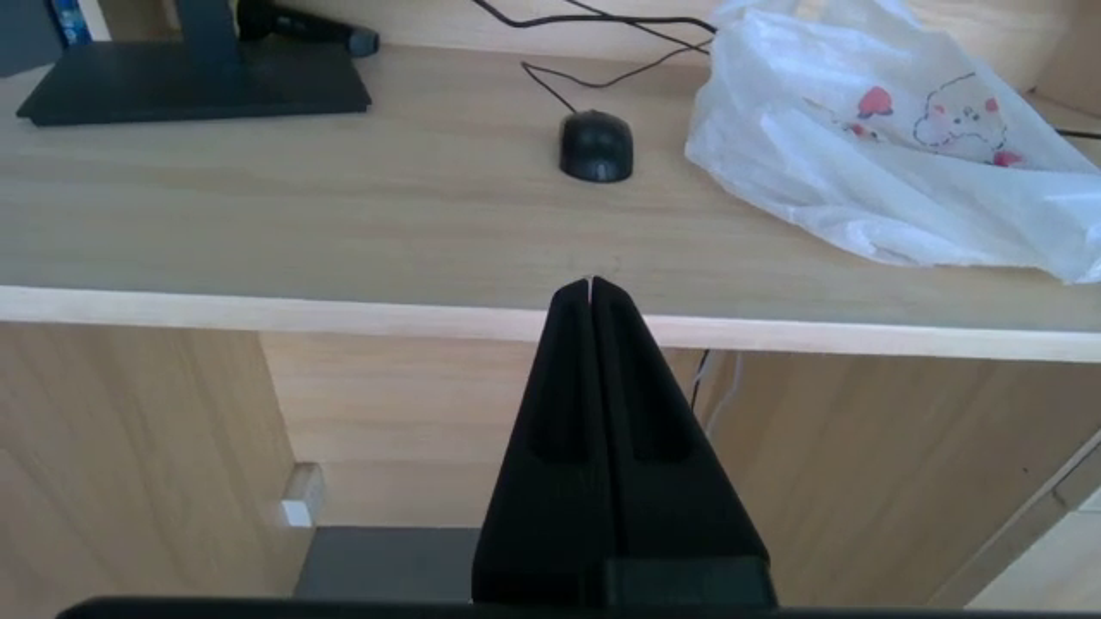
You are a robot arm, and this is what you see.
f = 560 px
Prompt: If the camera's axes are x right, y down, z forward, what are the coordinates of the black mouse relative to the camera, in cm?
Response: (3.6, -11.8, 37.4)

